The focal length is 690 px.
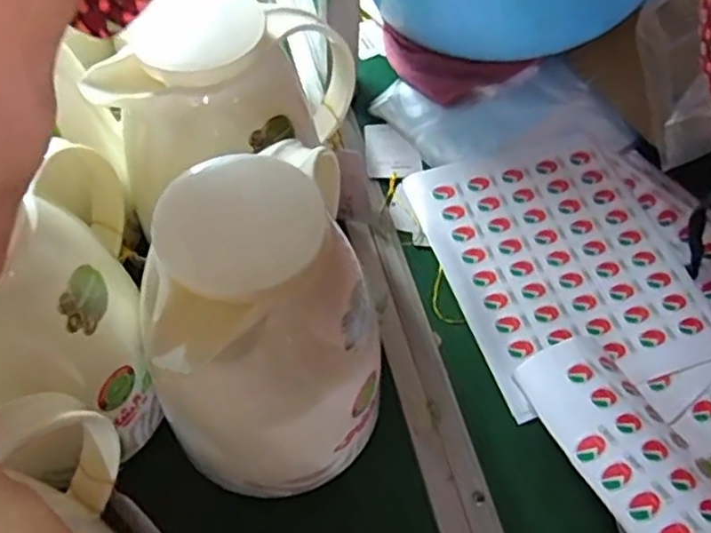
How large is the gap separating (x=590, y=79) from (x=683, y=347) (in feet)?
0.96

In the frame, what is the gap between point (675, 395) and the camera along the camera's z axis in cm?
49.6

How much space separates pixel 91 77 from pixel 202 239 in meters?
0.16

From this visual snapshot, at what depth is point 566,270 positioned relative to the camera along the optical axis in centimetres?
56.0

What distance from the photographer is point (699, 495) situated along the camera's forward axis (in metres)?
0.41

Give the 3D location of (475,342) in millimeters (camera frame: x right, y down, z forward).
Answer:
(90, 57, 522)

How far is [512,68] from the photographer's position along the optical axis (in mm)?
684

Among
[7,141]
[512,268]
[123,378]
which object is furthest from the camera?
[512,268]

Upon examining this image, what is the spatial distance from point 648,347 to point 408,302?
0.592 ft

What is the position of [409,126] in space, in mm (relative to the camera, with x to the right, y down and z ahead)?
(50, -130, 641)

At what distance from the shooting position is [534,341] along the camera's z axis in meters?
0.52

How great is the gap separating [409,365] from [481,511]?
0.11 m

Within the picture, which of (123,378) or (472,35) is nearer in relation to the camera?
(123,378)

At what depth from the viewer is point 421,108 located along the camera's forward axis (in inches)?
25.73

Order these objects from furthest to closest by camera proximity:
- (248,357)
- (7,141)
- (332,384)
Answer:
(332,384), (248,357), (7,141)

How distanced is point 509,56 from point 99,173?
413 mm

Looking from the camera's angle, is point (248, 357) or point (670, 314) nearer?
point (248, 357)

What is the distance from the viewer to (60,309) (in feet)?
1.18

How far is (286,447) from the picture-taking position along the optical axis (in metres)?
0.39

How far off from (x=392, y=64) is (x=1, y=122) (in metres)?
0.47

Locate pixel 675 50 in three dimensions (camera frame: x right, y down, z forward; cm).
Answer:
(29.6, -20.0, 64.8)

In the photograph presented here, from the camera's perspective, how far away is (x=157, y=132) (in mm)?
416
